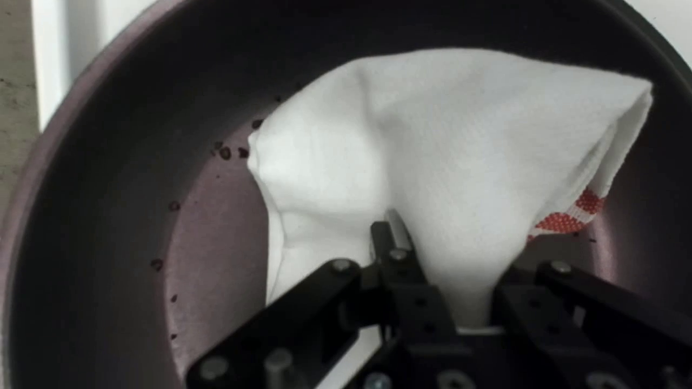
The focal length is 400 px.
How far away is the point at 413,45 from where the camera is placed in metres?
0.205

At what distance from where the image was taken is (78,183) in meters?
0.153

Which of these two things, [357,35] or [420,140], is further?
[357,35]

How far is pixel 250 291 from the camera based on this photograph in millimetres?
203

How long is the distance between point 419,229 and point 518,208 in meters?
0.033

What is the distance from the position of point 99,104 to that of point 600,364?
6.67 inches

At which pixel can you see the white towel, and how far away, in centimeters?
(459, 129), 13.4 centimeters

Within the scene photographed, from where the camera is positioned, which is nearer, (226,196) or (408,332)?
(408,332)

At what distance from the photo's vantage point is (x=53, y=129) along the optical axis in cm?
13.9

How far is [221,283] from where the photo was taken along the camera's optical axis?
0.659ft

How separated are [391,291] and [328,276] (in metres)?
0.021

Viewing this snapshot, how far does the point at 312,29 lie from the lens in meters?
0.184

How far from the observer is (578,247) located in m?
0.227

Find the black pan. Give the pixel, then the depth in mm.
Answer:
[211,259], 200 mm

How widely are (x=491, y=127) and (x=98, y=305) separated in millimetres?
177

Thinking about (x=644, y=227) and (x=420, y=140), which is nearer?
(x=420, y=140)

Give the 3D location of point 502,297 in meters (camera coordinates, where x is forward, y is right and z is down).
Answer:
(0.103, 0.041, 0.027)

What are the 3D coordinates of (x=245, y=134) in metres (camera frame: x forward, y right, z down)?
(0.202, -0.051, -0.031)

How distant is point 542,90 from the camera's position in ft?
0.432
